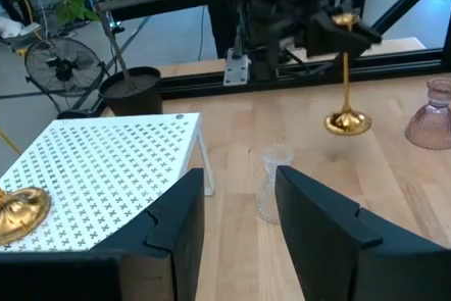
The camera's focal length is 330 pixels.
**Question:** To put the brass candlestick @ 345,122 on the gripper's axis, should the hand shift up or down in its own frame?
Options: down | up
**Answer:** down

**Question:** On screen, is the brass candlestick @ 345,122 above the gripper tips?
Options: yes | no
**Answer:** yes

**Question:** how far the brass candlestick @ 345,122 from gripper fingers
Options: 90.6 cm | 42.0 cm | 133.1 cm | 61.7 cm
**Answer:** 42.0 cm

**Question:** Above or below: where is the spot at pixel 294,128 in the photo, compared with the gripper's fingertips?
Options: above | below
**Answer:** above

